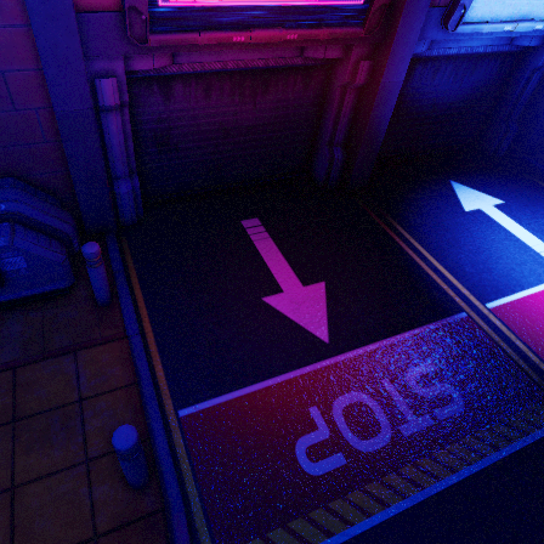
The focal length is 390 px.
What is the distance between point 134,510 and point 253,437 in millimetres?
1453

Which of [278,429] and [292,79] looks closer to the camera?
[278,429]

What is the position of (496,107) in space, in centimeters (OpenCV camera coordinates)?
(554, -413, 997)

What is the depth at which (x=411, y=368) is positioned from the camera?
18.5ft

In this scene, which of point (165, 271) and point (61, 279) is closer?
point (61, 279)

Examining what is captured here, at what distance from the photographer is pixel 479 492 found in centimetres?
466

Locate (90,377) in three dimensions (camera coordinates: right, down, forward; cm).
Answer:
(-224, 128, 467)

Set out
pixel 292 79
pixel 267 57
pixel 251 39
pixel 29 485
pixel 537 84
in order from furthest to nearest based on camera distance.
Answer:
pixel 537 84, pixel 292 79, pixel 267 57, pixel 251 39, pixel 29 485

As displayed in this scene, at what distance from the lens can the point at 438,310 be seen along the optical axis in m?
6.48

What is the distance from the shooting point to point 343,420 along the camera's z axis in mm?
4985

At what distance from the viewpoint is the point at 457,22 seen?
6499 millimetres

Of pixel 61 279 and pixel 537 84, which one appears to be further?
pixel 537 84

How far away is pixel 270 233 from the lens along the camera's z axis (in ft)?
23.8

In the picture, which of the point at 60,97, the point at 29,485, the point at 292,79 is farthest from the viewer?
the point at 292,79

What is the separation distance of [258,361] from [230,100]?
4.51 m

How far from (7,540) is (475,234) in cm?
845

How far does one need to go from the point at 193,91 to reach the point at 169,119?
24.8 inches

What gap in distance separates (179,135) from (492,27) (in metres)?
5.79

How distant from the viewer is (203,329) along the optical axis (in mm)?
5601

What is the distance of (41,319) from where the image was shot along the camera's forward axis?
16.8 feet

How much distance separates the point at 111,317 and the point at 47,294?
1.00 metres

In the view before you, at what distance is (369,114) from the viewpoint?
285 inches

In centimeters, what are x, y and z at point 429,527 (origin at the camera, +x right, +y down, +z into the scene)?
(160, 263, 434)
